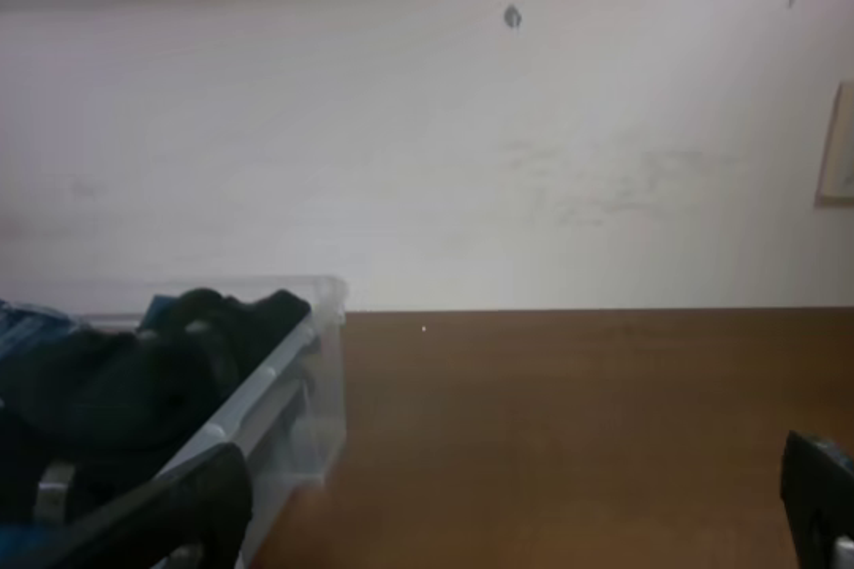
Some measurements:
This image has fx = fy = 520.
- Do I correct left or right to get aligned with the black garment at (109,395)? Tell me briefly.
- Left, that's it.
- Project the fingertip-to-black garment at (109,395) vector onto the approach axis: how long is it? Tell me briefly.
- 12.8 centimeters along the approach axis.
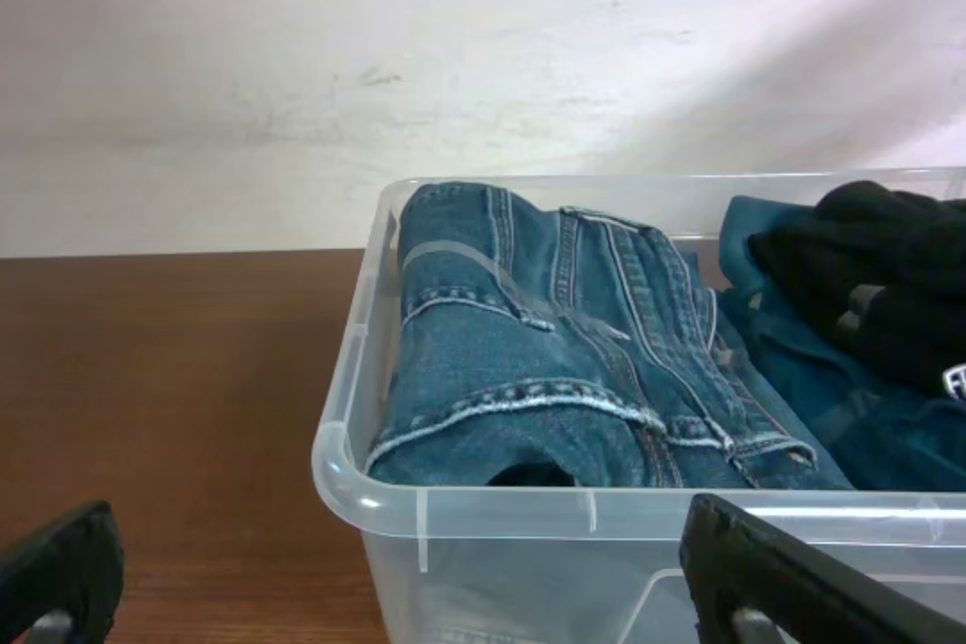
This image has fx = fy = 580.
- Do I correct left or right to get aligned with the blue cloth at (576,381)? Tell me briefly.
- Right, that's it.
- Project the fingertip-to-blue cloth at (576,381) vector onto the approach axis: how long is it? Tell me briefly.
- 9.6 centimeters along the approach axis.
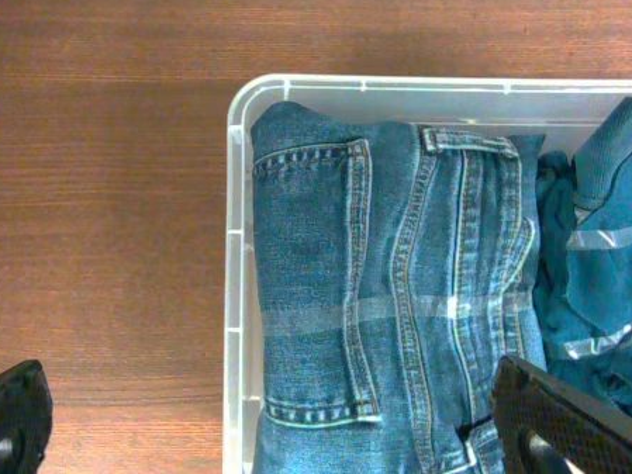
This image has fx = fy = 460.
- Do I correct left or right to get aligned with the container at (503,107)? Tell me briefly.
- Right, that's it.
- Project the fingertip-to-blue cloth at (621,305) vector onto the approach axis: how long is it? Tell me briefly.
- 16.2 centimeters along the approach axis.
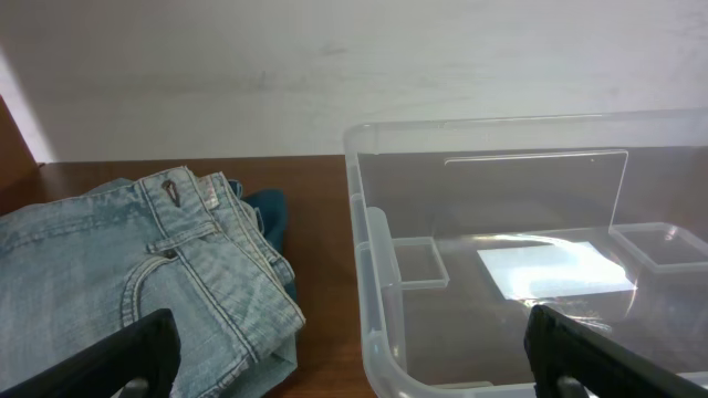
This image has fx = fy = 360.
- Do I correct left or right to get aligned with the cloth at (141,248)? Tell me briefly.
- Left, that's it.
- Project the fingertip-to-cloth at (141,248) vector onto the approach axis: how long is it? Tell me briefly.
- 15.3 centimeters along the approach axis.
